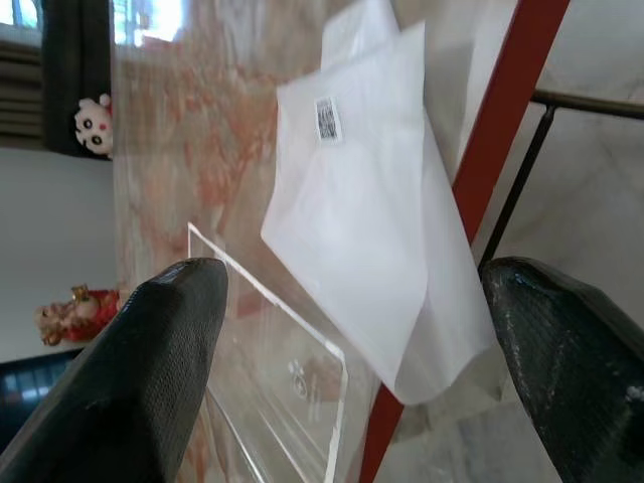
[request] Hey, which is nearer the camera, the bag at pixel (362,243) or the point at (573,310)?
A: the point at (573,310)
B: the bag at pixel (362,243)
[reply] A
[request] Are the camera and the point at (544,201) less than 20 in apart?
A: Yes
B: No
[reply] B
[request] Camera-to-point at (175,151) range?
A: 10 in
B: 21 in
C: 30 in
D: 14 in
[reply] D
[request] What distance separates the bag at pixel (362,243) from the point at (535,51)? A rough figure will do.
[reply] 3 in
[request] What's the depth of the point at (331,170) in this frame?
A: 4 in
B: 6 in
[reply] B
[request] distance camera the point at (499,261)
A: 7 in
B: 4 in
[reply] B
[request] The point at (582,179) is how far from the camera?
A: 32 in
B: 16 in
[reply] A
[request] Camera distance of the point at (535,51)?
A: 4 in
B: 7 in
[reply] A
